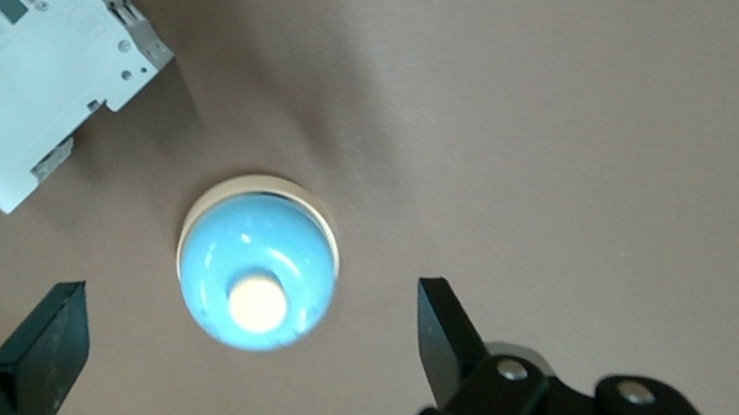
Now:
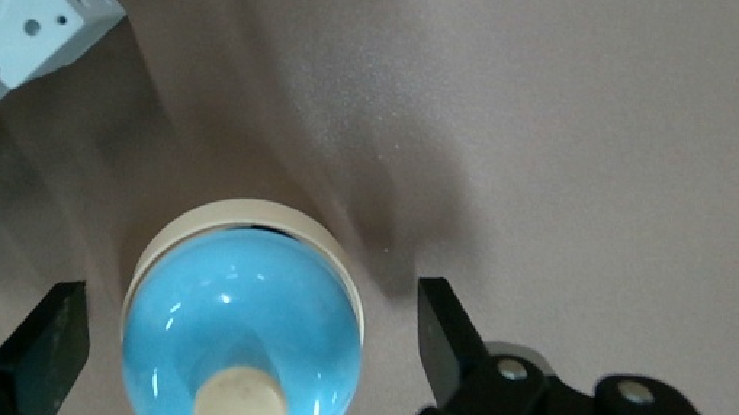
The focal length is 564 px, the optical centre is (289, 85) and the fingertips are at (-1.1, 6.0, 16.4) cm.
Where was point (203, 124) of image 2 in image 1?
[228, 124]
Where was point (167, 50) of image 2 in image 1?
[201, 76]
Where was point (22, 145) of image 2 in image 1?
[106, 142]
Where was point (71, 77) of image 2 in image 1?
[138, 97]
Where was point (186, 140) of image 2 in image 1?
[215, 135]
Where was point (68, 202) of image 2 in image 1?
[140, 178]
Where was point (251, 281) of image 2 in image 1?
[263, 229]
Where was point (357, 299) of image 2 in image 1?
[334, 241]
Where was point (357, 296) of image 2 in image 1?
[334, 239]
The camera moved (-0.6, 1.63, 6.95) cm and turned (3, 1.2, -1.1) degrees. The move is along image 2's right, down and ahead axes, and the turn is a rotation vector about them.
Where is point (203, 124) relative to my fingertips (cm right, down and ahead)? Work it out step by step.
In image 1: (228, 124)
Lens distortion: small
Without the rotation = (228, 124) rotated by (-3, -1.2, 1.1) degrees = (215, 153)
Shift in y = 153 - 124 = 29 px
Pixels from centre = 153 - 85 = 68 px
Depth = (focal length · move down - pixels from centre · move ahead) / shift = (564 · 1.63 - 68 · 6.95) / 29 = (919.32 - 472.6) / 29 = 446.72 / 29 = 15.4 cm
Right of the camera = (x - centre x) · depth / focal length = (203 - 289) · 15.4 / 564 = -2.3 cm
Down from the camera = (y - centre y) · depth / focal length = (124 - 85) · 15.4 / 564 = 1.1 cm
Offset = (right, down, depth) - fingertips = (-2.3, 1.1, 15.4) - (-1.1, 6.0, 16.4) = (-1.2, -4.9, -1.0) cm
Between the fingers? no
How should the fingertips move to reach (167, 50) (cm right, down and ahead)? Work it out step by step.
In image 1: (201, 76)
Lens distortion: small
Without the rotation = (201, 76) rotated by (-3, -1.2, 1.1) degrees = (189, 104)
Shift in y = 104 - 50 = 54 px
Pixels from centre = 104 - 85 = 19 px
Depth = (focal length · move down - pixels from centre · move ahead) / shift = (564 · 1.63 - 19 · 6.95) / 54 = (919.32 - 132.05) / 54 = 787.27 / 54 = 14.6 cm
Right of the camera = (x - centre x) · depth / focal length = (167 - 289) · 14.6 / 564 = -3.2 cm
Down from the camera = (y - centre y) · depth / focal length = (50 - 85) · 14.6 / 564 = -0.9 cm
Offset = (right, down, depth) - fingertips = (-3.2, -0.9, 14.6) - (-1.1, 6.0, 16.4) = (-2.1, -6.9, -1.8) cm
Between the fingers? no
